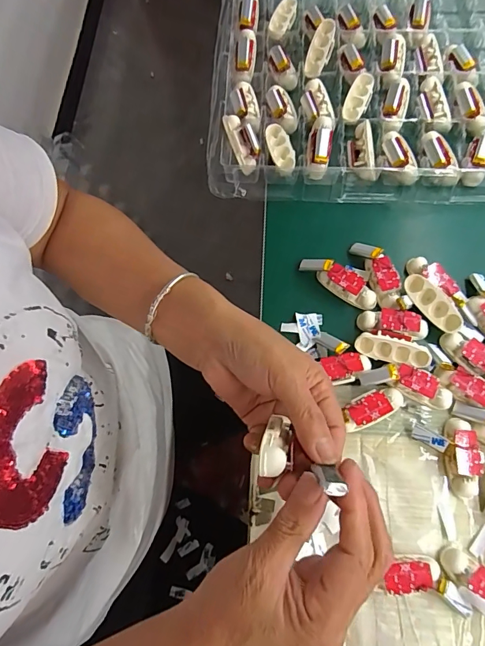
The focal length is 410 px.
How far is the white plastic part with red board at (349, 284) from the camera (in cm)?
41.0
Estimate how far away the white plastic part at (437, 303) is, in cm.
39.0
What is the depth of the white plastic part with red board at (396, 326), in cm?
39.2
